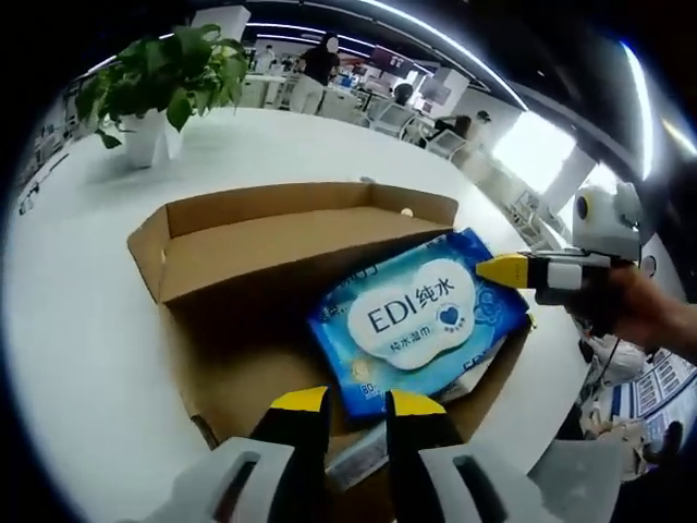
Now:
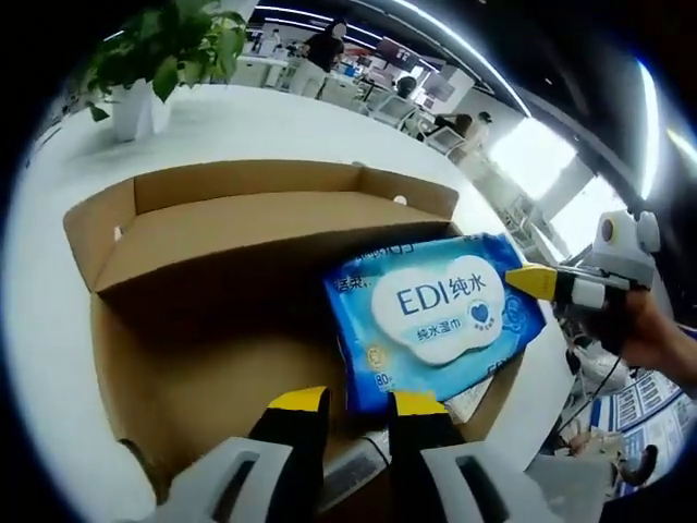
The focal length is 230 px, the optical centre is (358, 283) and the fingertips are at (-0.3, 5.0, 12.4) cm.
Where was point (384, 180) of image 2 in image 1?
[392, 193]
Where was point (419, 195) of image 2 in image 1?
[422, 206]
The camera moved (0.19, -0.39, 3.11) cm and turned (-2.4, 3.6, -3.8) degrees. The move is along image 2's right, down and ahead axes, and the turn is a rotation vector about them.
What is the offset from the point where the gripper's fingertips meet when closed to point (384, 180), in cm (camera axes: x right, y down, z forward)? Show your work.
In image 1: (392, 193)
Lens distortion: small
Without the rotation = (392, 193) rotated by (2.4, -3.6, 3.8) degrees = (384, 185)
Shift in y = 185 - 180 = 5 px, too small to triangulate
Depth ≈ 28.9 cm
Right of the camera ≈ 3.5 cm
Down from the camera ≈ -14.1 cm
From the fingertips = (right, down, depth) - fingertips = (3.5, -14.1, 28.9) - (-0.3, 5.0, 12.4) = (3.8, -19.1, 16.5) cm
Would the fingertips close on that exact spot? no
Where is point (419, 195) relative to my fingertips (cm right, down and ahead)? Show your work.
In image 1: (422, 206)
Lens distortion: small
Without the rotation = (422, 206) rotated by (2.4, -3.6, 3.8) degrees = (413, 200)
Shift in x = 413 - 419 = -6 px, too small to triangulate
Depth ≈ 26.3 cm
Right of the camera ≈ 7.6 cm
Down from the camera ≈ -11.0 cm
From the fingertips = (right, down, depth) - fingertips = (7.6, -11.0, 26.3) - (-0.3, 5.0, 12.4) = (7.9, -16.0, 13.9) cm
Would the fingertips close on that exact spot? no
